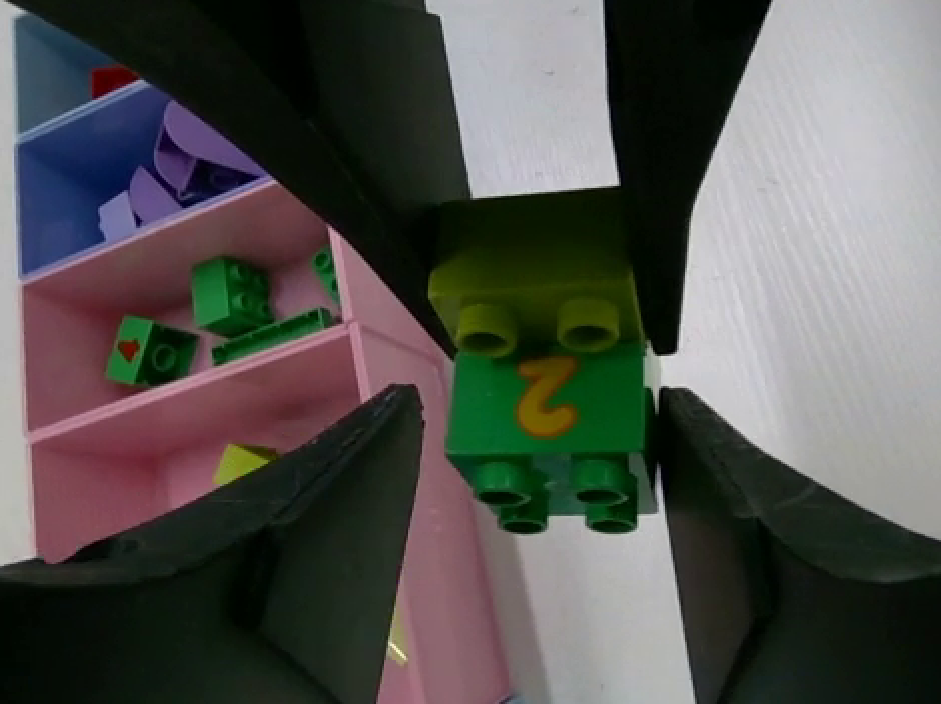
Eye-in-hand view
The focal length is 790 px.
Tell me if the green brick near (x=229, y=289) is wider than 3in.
nope
